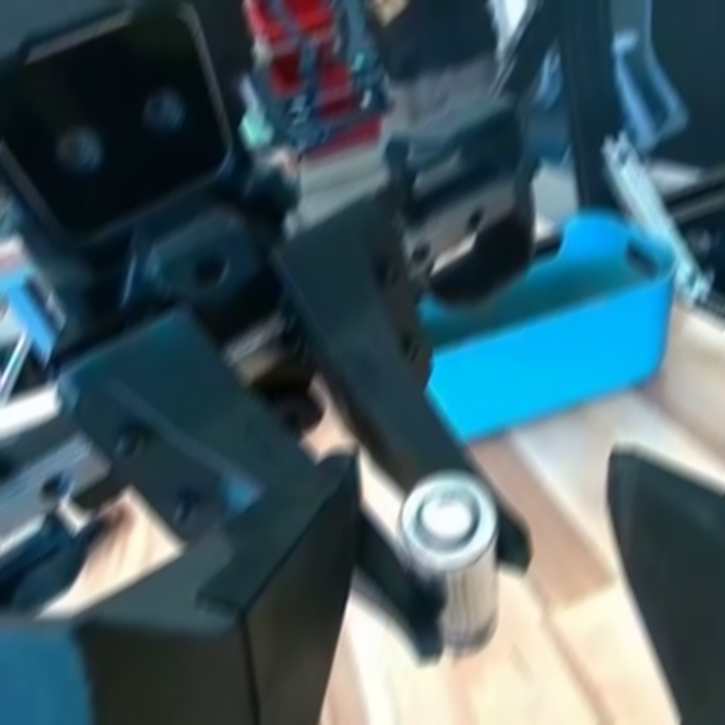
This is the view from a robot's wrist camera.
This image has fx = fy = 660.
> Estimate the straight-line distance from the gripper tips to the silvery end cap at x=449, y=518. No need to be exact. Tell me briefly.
I'd put it at 0.01 m.
